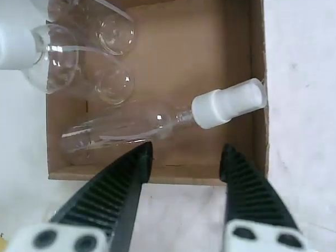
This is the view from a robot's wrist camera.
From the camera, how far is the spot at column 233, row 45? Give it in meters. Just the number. 0.209
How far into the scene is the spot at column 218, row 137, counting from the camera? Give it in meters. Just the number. 0.208
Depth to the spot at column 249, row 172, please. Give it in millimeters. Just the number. 113
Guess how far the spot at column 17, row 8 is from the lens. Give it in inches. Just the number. 11.1
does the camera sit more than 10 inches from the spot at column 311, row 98 no
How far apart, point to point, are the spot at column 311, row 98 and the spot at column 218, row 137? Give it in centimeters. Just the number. 7.6
